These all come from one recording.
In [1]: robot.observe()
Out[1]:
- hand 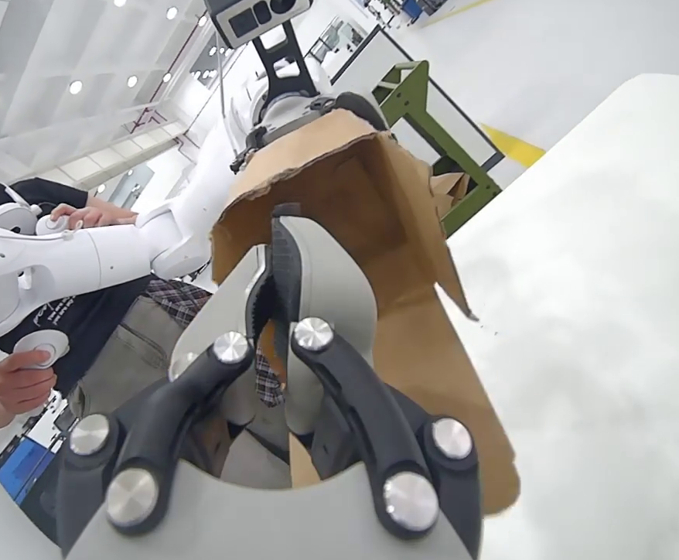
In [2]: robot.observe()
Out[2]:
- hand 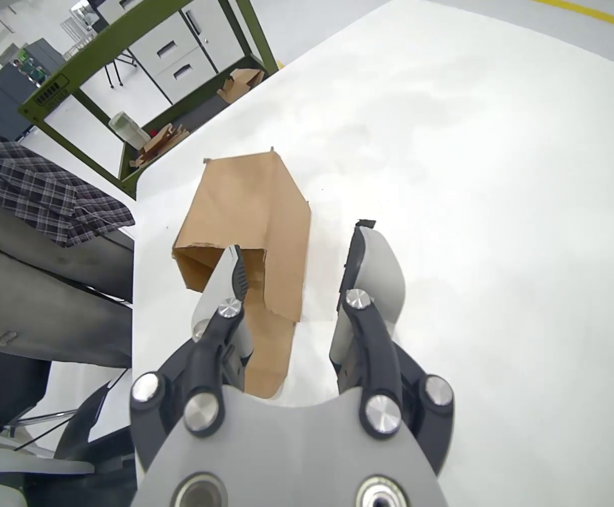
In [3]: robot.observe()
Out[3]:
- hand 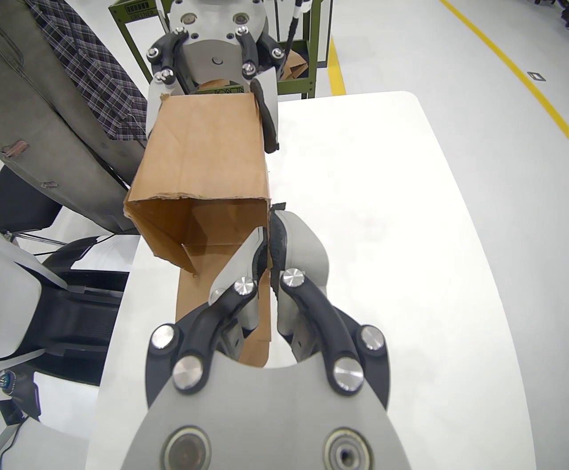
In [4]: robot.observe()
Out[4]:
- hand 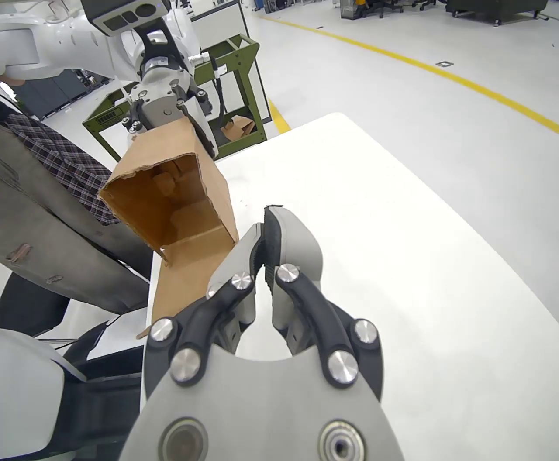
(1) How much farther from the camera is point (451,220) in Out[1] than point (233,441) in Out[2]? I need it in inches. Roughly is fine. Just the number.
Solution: 33
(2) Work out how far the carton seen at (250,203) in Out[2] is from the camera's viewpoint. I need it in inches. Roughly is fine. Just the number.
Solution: 7
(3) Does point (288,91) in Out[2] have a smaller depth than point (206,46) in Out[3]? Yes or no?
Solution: no
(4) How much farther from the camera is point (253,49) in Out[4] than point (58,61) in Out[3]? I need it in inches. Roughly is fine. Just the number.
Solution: 11
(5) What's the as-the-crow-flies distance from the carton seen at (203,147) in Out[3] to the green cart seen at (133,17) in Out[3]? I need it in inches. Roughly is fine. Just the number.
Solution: 35
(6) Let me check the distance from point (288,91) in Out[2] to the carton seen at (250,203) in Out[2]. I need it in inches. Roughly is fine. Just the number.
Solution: 11
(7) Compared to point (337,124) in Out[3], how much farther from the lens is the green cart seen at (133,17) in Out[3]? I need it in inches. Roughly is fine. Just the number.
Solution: 6
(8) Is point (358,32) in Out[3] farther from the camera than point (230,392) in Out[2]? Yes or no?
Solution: yes
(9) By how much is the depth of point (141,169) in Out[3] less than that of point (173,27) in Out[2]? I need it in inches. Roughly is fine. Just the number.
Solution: 43
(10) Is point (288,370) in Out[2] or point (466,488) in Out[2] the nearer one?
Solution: point (466,488) in Out[2]
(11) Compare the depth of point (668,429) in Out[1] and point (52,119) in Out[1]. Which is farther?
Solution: point (52,119) in Out[1]
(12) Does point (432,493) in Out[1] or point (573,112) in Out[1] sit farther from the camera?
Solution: point (573,112) in Out[1]
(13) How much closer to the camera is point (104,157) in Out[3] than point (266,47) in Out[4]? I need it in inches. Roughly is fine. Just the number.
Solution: 88
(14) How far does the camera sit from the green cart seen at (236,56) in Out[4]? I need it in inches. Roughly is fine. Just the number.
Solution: 27
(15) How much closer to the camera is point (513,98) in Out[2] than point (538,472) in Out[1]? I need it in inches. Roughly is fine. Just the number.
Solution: 4
